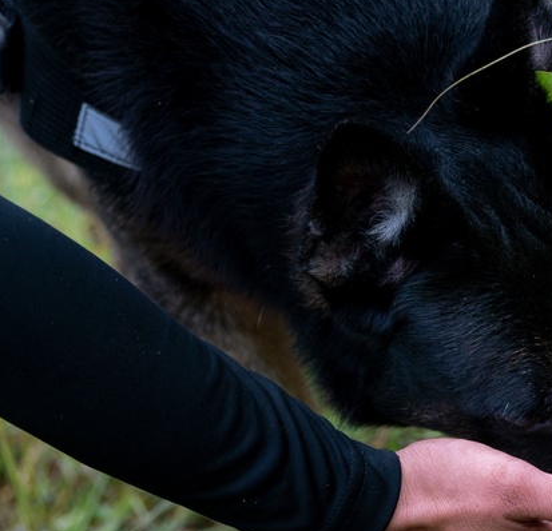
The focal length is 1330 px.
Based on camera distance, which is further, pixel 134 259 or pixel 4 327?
pixel 134 259

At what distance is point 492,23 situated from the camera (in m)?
2.06

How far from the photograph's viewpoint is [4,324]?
1.72 m

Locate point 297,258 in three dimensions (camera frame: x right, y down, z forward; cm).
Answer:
(4, -1, 228)

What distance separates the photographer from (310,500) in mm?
1811

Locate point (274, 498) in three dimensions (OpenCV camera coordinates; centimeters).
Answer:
(0, 31, 180)

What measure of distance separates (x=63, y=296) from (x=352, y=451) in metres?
0.46

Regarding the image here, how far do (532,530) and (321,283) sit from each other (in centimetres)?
56

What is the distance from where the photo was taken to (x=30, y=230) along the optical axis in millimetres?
1755

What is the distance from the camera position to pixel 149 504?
3.58 meters

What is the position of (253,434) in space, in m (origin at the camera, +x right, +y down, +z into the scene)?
(-0.03, 0.22, 1.79)

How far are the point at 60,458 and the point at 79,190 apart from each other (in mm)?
938

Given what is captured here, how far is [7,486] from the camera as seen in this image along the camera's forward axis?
3837 millimetres

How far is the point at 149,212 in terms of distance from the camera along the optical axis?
261 centimetres

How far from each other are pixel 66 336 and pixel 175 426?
0.60 feet

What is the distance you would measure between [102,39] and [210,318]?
2.26 ft

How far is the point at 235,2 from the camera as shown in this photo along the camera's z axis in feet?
7.55

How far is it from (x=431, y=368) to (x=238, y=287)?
0.50 m

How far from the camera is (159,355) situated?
177 centimetres

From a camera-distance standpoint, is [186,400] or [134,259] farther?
[134,259]
